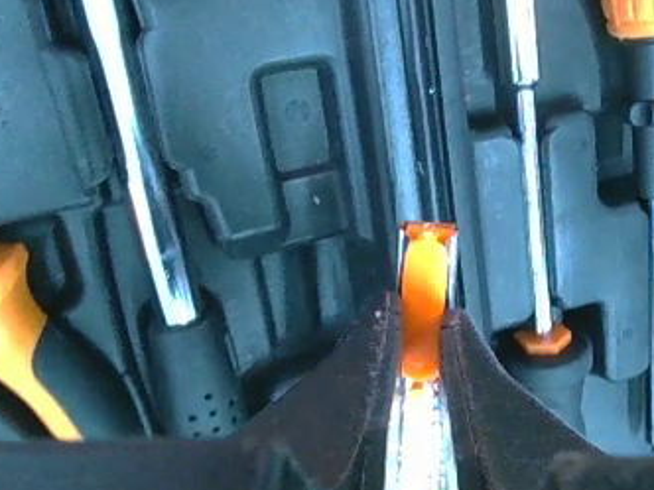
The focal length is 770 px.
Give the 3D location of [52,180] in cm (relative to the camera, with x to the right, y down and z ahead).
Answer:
(-5.1, -1.2, 15.0)

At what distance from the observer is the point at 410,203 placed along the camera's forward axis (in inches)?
6.46

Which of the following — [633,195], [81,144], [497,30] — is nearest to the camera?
[81,144]

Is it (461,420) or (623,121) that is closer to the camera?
(461,420)

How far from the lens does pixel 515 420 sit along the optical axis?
8.7cm

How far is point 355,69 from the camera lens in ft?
0.509

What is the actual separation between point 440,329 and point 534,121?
7.0 centimetres

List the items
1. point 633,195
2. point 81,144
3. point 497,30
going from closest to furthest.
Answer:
point 81,144 → point 497,30 → point 633,195

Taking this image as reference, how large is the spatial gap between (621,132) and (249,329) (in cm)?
10.5

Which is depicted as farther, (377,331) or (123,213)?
(123,213)

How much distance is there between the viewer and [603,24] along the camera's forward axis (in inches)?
7.16

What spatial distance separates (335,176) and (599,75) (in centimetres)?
7.5

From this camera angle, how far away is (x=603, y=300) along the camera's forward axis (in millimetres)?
196

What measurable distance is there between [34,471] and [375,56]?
12.7 cm

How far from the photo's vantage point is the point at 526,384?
193mm

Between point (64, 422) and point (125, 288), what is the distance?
3.0 cm

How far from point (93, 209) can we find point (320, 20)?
2.42 inches

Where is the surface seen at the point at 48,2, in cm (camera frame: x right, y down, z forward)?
(-4.9, -4.3, 14.3)

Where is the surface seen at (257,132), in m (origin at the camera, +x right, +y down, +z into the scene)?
(-0.014, -0.022, 0.156)

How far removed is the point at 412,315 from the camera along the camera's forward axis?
0.460ft

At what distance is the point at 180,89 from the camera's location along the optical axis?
15.0cm

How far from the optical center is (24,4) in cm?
14.0
